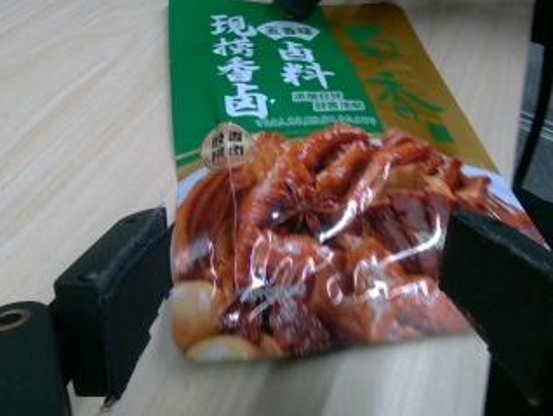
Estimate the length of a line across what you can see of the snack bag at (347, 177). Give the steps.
Physical size ≈ 15.6 cm
Endpoints: (180, 179), (500, 177)
Size in the image = √((500 - 180)² + (179 - 177)²) = 320 px
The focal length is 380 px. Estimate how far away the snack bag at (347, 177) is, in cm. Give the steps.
Depth = focal length × physical size / size in the image = 380 × 15.6 / 320 = 18.5 cm
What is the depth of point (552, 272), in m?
0.065
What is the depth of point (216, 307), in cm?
13.6
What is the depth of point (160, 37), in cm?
22.8
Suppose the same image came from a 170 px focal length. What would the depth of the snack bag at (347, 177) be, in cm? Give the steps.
Depth = focal length × physical size / size in the image = 170 × 15.6 / 320 = 8.3 cm
